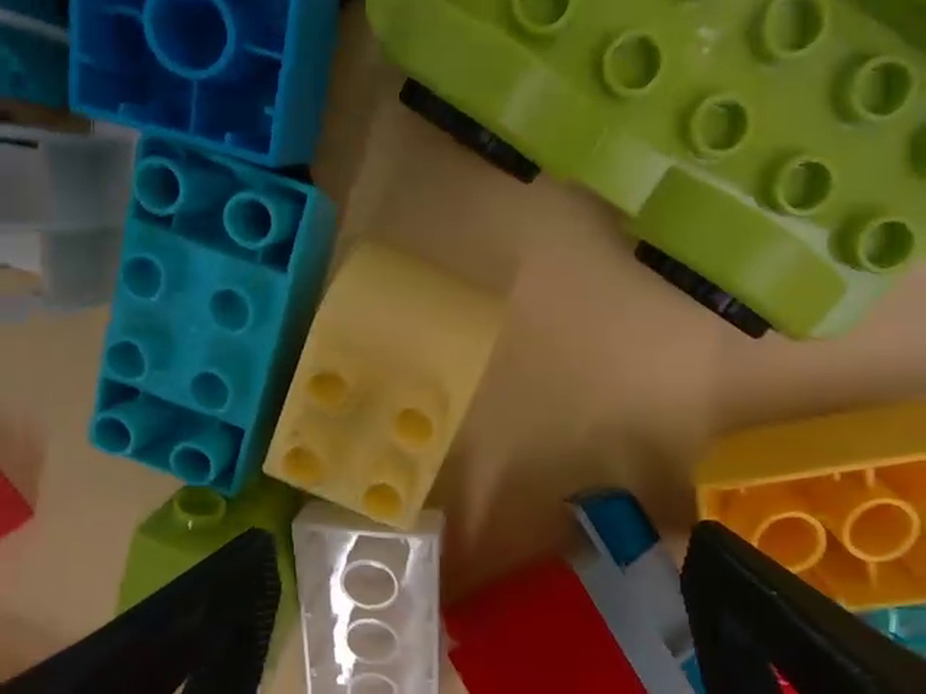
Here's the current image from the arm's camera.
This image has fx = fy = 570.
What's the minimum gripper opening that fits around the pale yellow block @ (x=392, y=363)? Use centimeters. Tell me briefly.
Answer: Something like 3.2 cm.
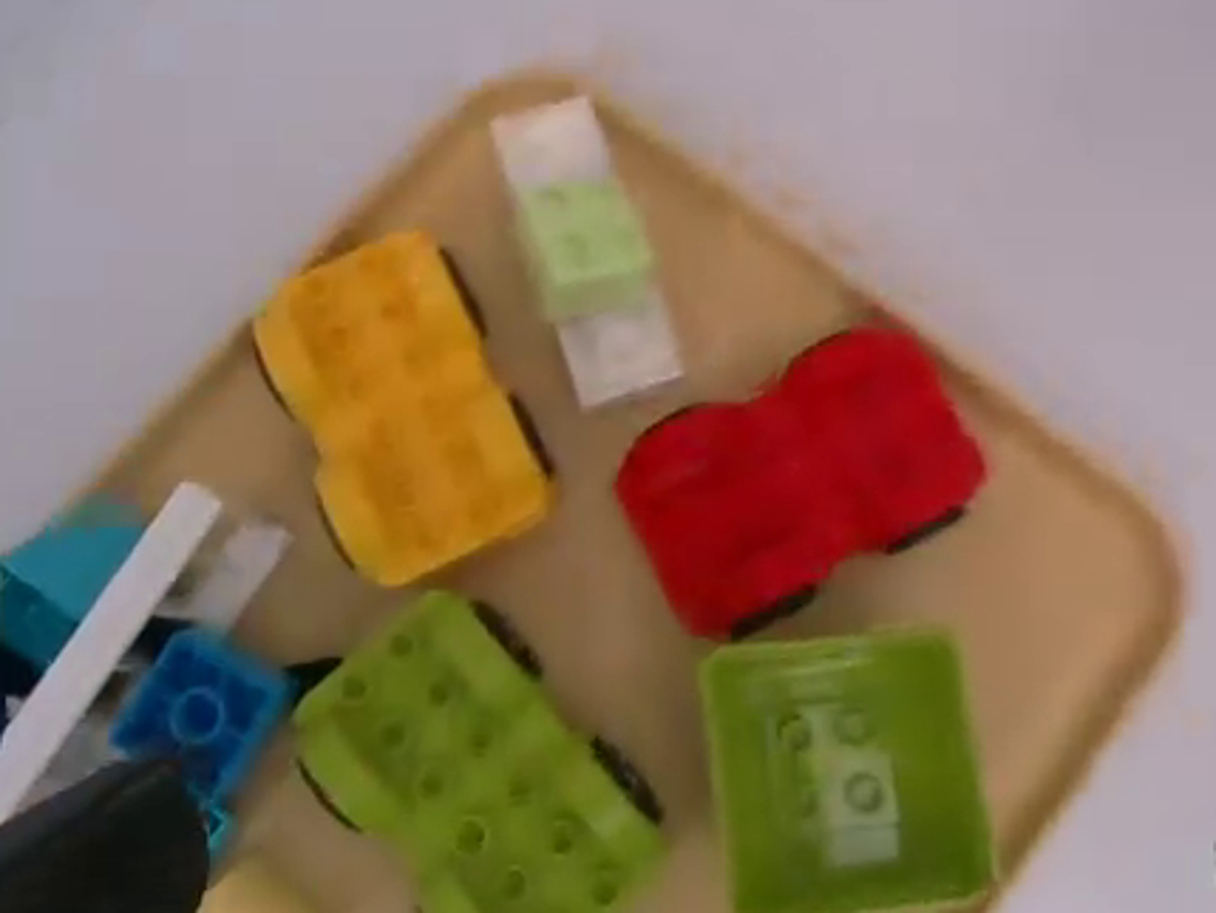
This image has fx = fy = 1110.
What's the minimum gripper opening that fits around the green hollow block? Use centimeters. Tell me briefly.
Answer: Something like 6.6 cm.
